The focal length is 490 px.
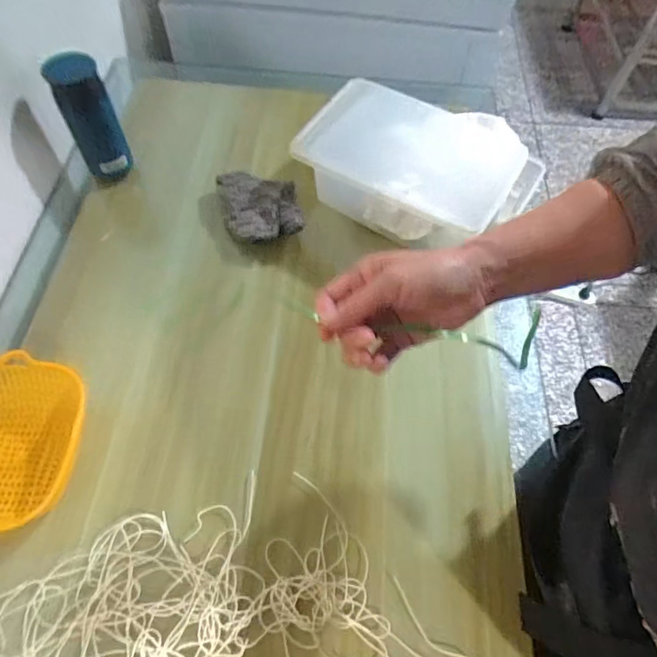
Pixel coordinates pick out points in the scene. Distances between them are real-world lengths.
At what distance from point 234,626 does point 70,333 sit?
1.724 ft

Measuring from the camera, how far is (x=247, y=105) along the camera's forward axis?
925mm

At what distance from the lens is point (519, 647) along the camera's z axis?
0.470 metres

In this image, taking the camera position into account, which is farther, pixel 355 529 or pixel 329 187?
pixel 329 187

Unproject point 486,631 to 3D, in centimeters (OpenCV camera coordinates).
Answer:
(15.4, 29.6, 47.6)

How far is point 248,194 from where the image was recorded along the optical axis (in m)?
0.697

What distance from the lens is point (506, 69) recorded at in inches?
87.52

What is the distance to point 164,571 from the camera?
1.583ft

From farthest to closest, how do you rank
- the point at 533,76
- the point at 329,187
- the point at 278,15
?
the point at 533,76 → the point at 278,15 → the point at 329,187

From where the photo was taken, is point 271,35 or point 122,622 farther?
point 271,35

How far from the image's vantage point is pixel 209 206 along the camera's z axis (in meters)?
0.715

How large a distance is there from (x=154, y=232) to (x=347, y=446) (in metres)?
0.544

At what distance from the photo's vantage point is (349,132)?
67.3cm

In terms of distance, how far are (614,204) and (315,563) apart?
0.414 meters

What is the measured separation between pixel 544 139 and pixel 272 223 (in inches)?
70.00

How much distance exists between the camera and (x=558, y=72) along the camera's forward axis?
2.399 metres

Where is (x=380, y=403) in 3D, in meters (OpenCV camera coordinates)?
(0.062, 0.090, 0.580)

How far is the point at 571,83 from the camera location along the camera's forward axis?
2.229 m

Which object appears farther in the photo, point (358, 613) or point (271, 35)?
point (271, 35)

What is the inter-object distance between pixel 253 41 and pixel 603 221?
3.255 feet

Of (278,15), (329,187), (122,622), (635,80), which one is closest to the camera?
(122,622)

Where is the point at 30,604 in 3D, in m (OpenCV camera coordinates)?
(-0.285, 0.264, 0.465)

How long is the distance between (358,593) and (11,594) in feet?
1.100
